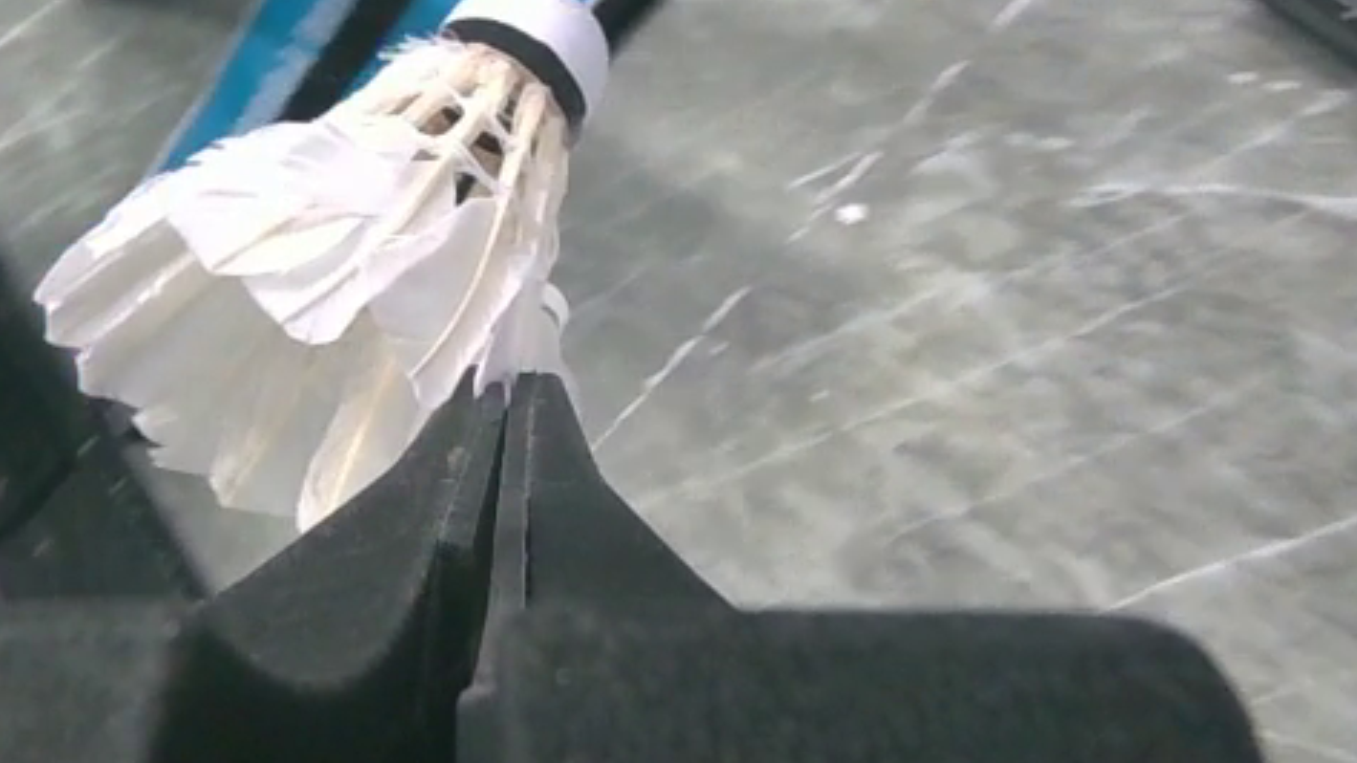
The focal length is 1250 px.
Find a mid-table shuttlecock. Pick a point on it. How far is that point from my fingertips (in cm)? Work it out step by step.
Where the fingertips would meet: pixel (510, 394), depth ≈ 14.9 cm
Mid-table shuttlecock: pixel (311, 273), depth ≈ 14.6 cm
Forward = object depth − fingertip depth = 14.6 − 14.9 = -0.3 cm
Right of the fingertips ≈ -2.3 cm
Down from the fingertips ≈ -1.4 cm
Total distance = √(forward² + right² + down²) = √((-0.3)² + (-2.3)² + (-1.4)²) = 2.7 cm
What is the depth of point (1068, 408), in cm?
36.2
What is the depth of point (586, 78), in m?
0.18
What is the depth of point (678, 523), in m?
0.40
